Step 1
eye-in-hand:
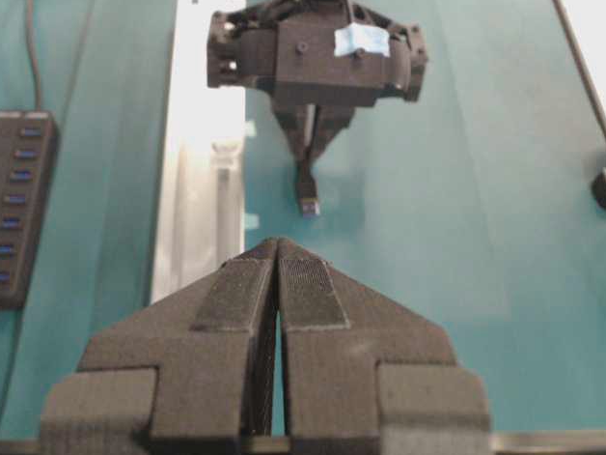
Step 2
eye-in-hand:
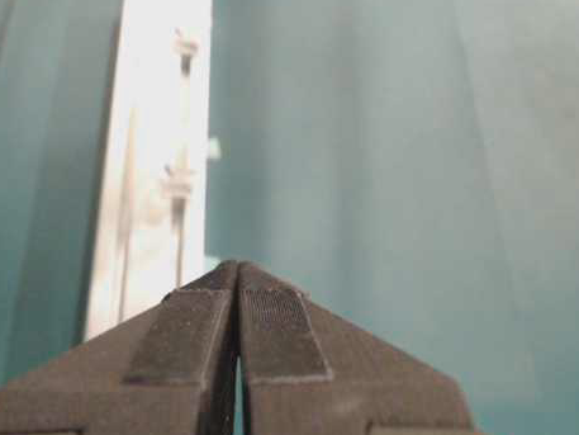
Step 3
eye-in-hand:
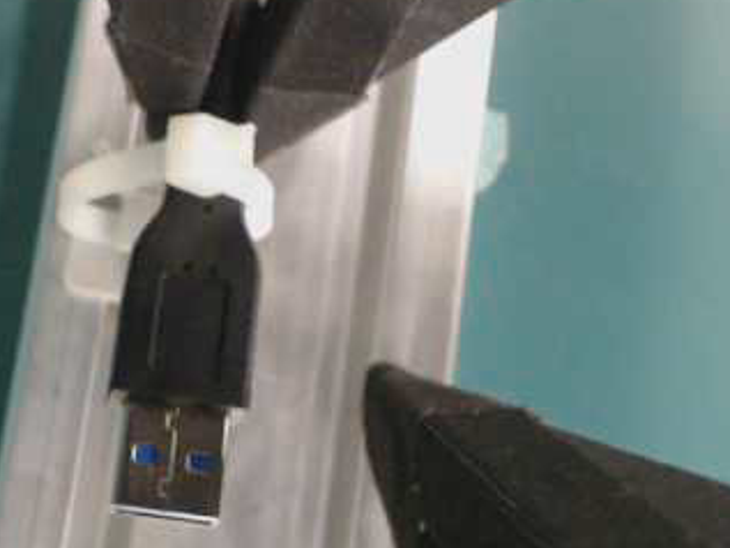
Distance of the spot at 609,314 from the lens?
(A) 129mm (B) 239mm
B
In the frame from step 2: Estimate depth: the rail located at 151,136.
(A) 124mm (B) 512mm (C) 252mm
B
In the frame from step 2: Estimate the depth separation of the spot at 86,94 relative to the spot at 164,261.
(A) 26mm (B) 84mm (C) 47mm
B
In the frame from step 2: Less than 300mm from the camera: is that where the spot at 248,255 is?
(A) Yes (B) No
B
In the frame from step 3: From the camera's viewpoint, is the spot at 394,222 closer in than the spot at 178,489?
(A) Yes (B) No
B
